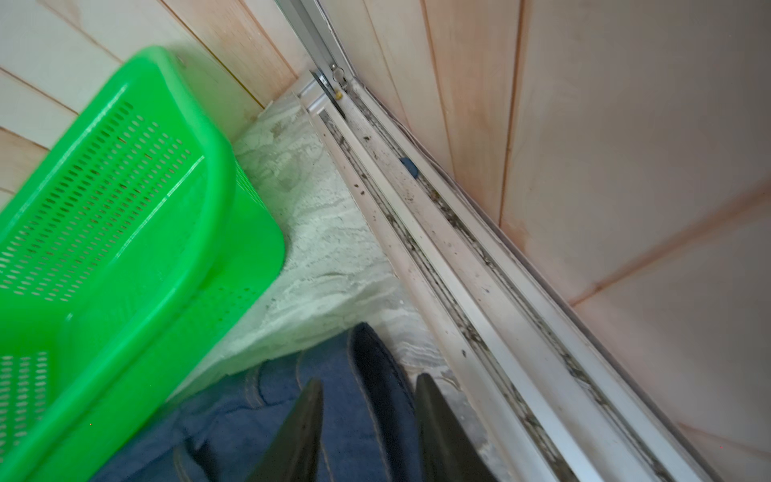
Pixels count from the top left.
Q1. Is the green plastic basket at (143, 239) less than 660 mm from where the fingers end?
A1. yes

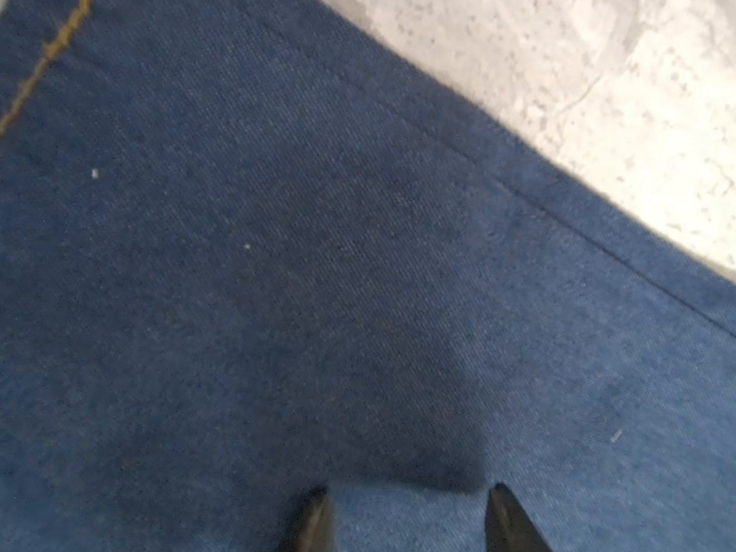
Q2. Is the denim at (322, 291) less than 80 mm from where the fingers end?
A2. yes

